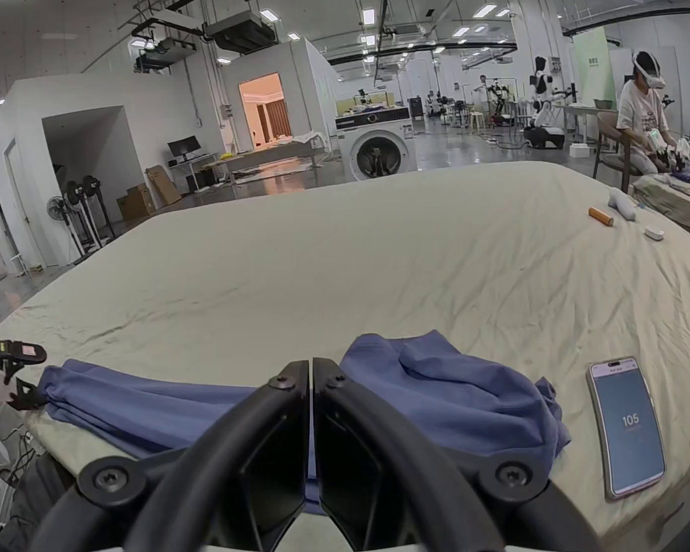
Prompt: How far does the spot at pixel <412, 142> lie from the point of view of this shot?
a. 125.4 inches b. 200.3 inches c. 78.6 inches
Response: c

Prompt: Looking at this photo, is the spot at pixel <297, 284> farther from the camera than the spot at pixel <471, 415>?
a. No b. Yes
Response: b

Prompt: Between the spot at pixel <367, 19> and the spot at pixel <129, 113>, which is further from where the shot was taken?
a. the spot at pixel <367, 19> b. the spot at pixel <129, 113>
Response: a

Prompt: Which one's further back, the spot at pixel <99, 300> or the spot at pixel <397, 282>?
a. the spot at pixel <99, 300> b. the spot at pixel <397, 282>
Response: a

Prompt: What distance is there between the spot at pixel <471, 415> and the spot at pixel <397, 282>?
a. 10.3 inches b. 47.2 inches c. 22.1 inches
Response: a

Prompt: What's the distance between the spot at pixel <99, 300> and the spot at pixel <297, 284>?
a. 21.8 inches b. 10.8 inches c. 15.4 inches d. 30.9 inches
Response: a

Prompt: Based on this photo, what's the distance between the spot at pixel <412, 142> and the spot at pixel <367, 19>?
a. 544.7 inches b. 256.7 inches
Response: b

